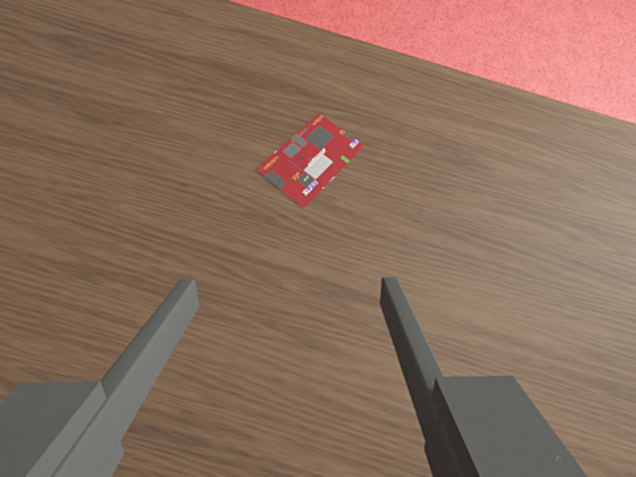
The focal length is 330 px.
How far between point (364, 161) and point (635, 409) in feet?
0.922

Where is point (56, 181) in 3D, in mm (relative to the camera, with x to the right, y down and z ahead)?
(-205, -45, 256)

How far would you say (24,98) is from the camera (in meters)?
0.280

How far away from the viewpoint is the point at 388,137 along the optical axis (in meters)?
0.309

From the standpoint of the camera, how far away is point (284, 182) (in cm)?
27.8

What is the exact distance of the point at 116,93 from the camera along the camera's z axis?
292 millimetres

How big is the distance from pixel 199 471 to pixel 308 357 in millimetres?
93

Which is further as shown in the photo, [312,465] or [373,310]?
[373,310]

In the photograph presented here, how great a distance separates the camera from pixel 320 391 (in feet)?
0.735

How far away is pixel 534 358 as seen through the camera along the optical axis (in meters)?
0.249

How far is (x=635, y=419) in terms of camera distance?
24.1 centimetres

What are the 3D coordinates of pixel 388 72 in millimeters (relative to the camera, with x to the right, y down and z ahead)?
(72, -172, 340)

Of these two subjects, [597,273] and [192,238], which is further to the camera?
[597,273]

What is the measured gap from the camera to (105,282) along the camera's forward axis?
9.19 inches

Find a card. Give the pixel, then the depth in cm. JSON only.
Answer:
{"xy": [310, 159], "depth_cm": 28.9}

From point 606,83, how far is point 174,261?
1.875 metres

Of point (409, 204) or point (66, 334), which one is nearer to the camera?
point (66, 334)

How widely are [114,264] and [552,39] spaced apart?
1.921m
